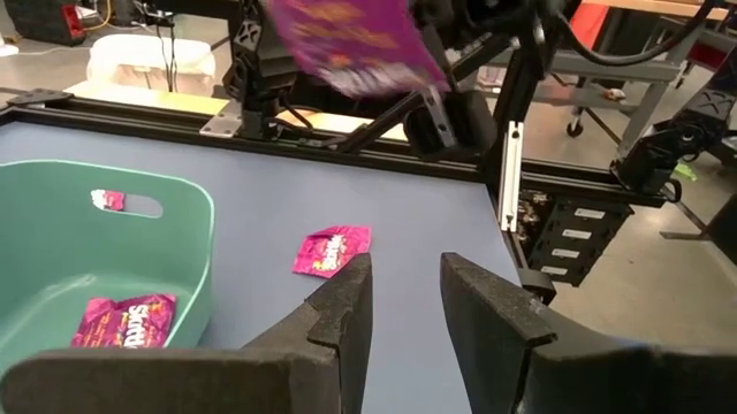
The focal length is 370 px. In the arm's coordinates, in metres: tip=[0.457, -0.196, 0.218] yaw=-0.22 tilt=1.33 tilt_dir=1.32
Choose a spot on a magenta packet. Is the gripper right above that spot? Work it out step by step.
Magenta packet: pixel (331, 246)
Where the gripper would land: below the image
Error right in the image ≈ -0.029 m
Error up in the image ≈ 0.250 m
Image right, in the arm's axes = (cos(yaw), sin(yaw)) = (cos(-0.22), sin(-0.22)) = (0.976, -0.218)
Image up, in the arm's axes = (-sin(yaw), cos(yaw)) = (0.218, 0.976)
Move = error right * image right + error up * image up = -0.029 * (0.976, -0.218) + 0.250 * (0.218, 0.976) = (0.026, 0.250) m
New position = tip + move = (0.457, -0.196) + (0.026, 0.250) = (0.483, 0.054) m
Distance to move = sqrt(0.026^2 + 0.250^2) = 0.251 m
Lined up (within 0.02 m)? 0.251 >= 0.02, so no
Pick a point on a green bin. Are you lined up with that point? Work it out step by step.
Green bin: pixel (83, 252)
Where the gripper would land: below the image
Error right in the image ≈ -0.250 m
Error up in the image ≈ 0.177 m
Image right, in the arm's axes = (cos(yaw), sin(yaw)) = (cos(-0.22), sin(-0.22)) = (0.976, -0.218)
Image up, in the arm's axes = (-sin(yaw), cos(yaw)) = (0.218, 0.976)
Move = error right * image right + error up * image up = -0.250 * (0.976, -0.218) + 0.177 * (0.218, 0.976) = (-0.205, 0.227) m
New position = tip + move = (0.457, -0.196) + (-0.205, 0.227) = (0.252, 0.031) m
Distance to move = sqrt((-0.205)^2 + 0.227^2) = 0.306 m
Lined up (within 0.02 m)? 0.306 >= 0.02, so no
